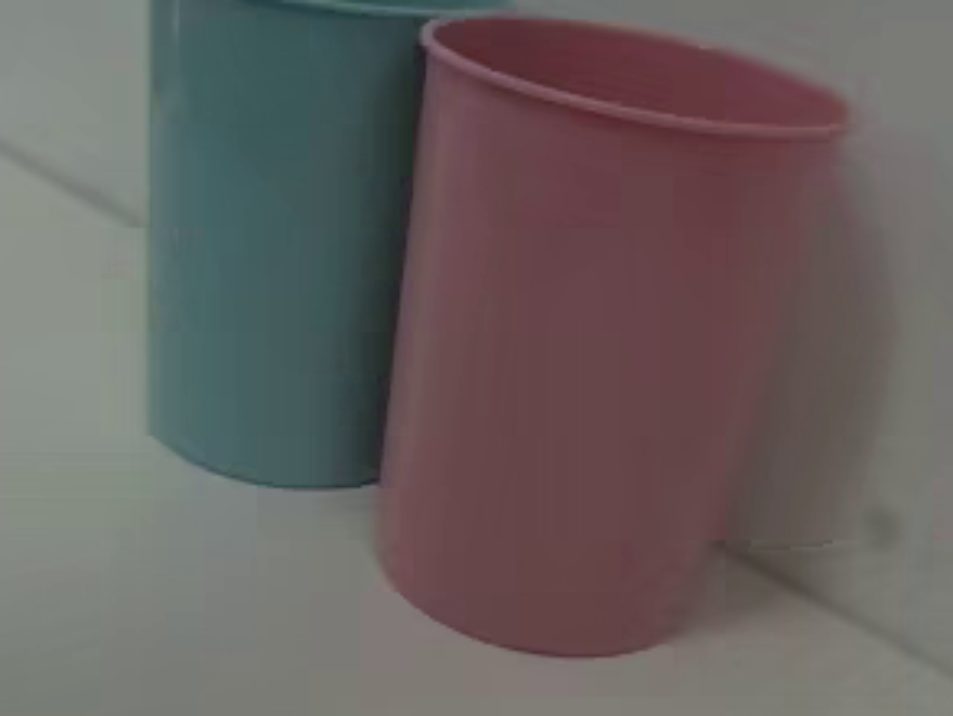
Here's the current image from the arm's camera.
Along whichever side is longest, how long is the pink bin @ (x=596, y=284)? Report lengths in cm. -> 26.9 centimeters
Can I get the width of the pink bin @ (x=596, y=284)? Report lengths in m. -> 0.145 meters
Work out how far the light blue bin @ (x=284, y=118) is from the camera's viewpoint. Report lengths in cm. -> 51.7 centimeters
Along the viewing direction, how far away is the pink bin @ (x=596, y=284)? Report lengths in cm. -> 44.6 centimeters
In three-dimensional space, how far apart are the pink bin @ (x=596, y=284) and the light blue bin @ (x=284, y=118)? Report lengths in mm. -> 161 millimeters
